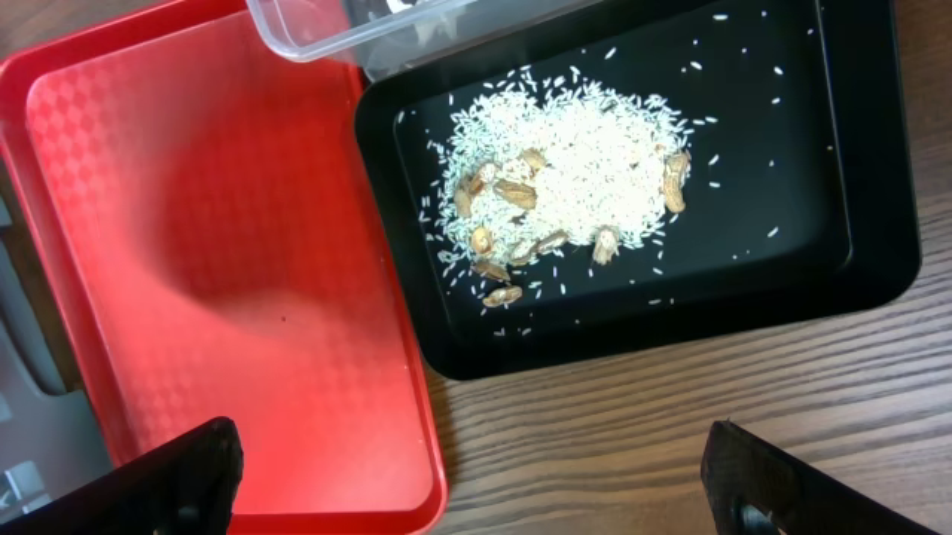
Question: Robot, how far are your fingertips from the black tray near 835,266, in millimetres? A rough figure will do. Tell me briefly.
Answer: 284 millimeters from the fingertips.

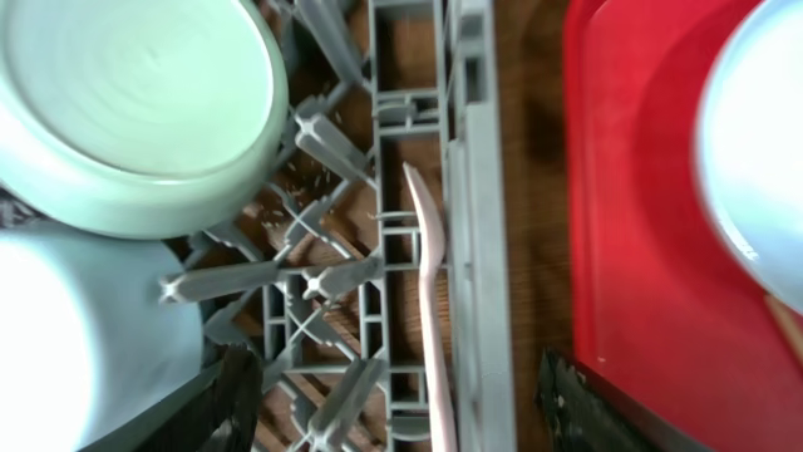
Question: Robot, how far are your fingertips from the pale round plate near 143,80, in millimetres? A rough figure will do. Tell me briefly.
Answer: 127 millimeters from the fingertips.

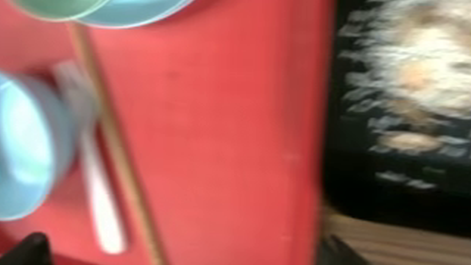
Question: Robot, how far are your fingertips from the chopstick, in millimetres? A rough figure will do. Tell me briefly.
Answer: 279 millimeters from the fingertips.

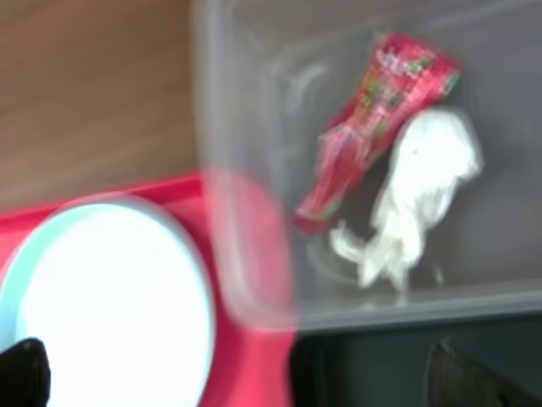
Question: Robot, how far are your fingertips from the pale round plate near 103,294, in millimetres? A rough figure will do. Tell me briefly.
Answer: 277 millimeters from the fingertips.

